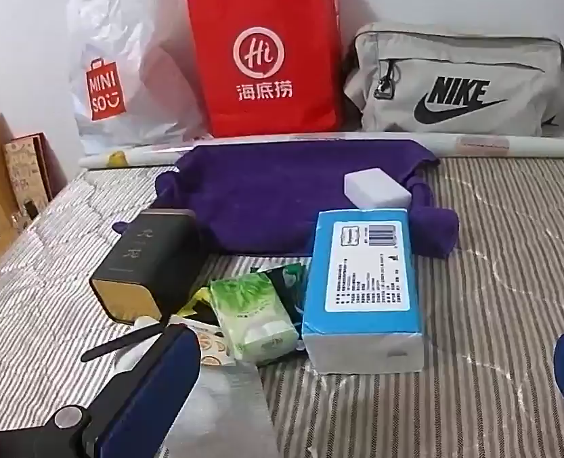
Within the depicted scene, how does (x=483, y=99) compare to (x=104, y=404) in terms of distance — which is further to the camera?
(x=483, y=99)

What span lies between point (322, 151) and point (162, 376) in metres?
0.53

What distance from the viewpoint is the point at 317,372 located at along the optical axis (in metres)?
0.33

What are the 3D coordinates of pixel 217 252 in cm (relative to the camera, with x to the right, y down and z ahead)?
(-7.6, 2.8, 48.3)

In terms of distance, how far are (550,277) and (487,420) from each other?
7.19 inches

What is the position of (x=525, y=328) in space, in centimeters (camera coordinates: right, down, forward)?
(21.2, 9.3, 32.0)

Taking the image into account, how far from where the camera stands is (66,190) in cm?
70.1

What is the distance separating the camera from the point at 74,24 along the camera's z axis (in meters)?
0.63

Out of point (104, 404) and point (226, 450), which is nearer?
point (104, 404)

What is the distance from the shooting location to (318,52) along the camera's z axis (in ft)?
1.96

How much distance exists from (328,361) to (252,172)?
1.203 ft

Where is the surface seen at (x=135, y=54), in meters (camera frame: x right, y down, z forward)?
(-0.252, -0.275, 0.613)

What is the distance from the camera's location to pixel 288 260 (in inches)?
17.95

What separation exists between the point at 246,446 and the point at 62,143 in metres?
0.93

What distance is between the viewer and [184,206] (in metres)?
0.56

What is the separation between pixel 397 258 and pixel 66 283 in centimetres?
41.1

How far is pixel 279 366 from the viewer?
34.6 centimetres

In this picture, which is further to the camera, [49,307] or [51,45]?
[51,45]

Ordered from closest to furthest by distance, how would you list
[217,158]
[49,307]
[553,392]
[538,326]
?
[553,392] < [538,326] < [49,307] < [217,158]

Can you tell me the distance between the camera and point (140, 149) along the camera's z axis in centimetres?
69.7

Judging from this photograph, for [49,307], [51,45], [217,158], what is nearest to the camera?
[49,307]

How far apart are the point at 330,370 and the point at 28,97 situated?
100.4cm

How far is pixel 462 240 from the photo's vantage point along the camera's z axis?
1.410ft
